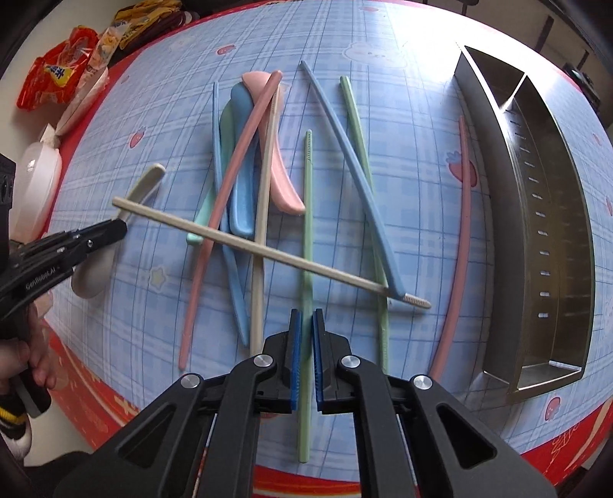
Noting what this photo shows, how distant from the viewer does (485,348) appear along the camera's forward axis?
110 mm

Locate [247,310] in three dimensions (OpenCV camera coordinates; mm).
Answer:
(-35, 34, 138)

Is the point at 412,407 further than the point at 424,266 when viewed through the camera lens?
No

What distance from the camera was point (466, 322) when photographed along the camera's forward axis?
11.6 cm

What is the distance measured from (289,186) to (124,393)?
234 mm

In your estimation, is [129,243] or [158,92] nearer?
[129,243]

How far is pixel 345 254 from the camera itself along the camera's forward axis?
0.447ft

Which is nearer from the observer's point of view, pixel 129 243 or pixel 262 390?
pixel 262 390

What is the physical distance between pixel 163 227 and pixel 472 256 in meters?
0.223

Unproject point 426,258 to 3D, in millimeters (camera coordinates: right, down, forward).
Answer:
(73, 2, 128)

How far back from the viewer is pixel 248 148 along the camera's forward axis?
146 millimetres

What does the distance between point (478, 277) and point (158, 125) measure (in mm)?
320

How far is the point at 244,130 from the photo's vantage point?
134 millimetres

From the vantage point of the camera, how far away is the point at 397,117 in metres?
0.148

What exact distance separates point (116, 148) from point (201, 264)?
0.760ft

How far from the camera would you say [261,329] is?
131 millimetres

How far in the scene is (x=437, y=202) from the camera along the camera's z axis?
0.435 feet

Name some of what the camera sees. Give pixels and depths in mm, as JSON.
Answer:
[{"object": "steel utensil holder", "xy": [498, 191], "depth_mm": 113}, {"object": "pink spoon", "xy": [276, 153], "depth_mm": 145}, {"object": "beige chopstick", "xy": [249, 245], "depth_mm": 124}, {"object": "blue spoon", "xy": [243, 195], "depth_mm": 140}, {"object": "green chopstick", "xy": [306, 214], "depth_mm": 143}, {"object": "mint spoon", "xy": [202, 214], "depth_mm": 145}]
